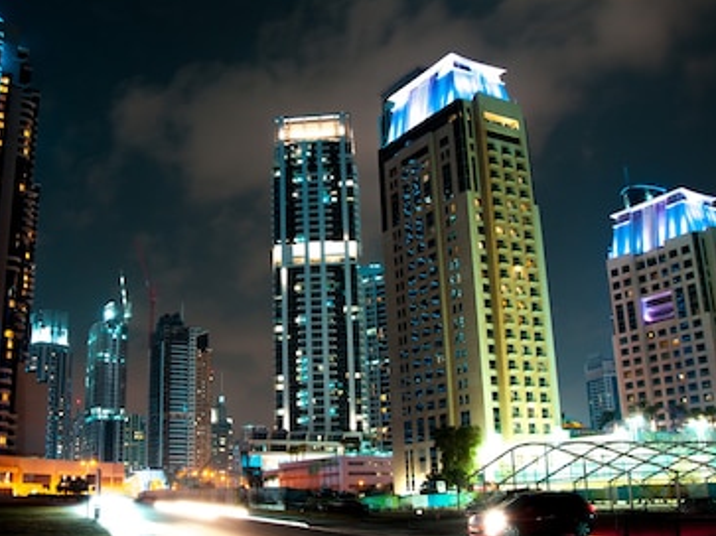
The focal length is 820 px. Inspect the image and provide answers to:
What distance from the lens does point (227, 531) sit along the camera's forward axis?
41.4 m

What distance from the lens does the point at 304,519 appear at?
55.4 meters

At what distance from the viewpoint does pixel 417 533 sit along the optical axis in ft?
130

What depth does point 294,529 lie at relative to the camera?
4340 cm

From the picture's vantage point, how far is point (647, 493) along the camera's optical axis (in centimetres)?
7459

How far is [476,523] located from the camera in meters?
30.7

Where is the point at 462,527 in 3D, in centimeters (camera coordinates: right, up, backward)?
(551, -1392, -4461)

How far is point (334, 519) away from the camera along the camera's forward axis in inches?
2205

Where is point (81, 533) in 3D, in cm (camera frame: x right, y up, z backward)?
(-1330, -1281, -3877)

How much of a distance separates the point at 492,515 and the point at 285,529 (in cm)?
1669

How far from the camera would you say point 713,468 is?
72933 millimetres

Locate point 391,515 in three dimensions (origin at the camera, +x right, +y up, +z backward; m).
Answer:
(2.47, -19.03, -63.48)

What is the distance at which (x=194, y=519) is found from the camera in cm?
5850
